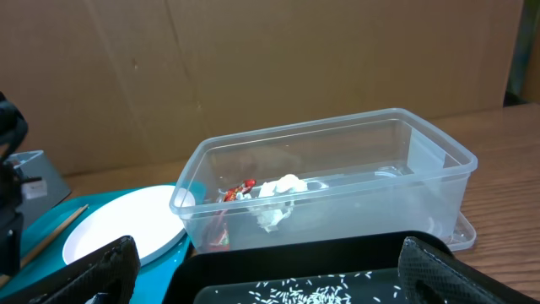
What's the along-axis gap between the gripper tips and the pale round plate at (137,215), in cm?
About 29 cm
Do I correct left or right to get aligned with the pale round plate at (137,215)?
Left
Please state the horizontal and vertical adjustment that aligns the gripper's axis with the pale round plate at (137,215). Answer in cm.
Left by 22 cm and down by 21 cm
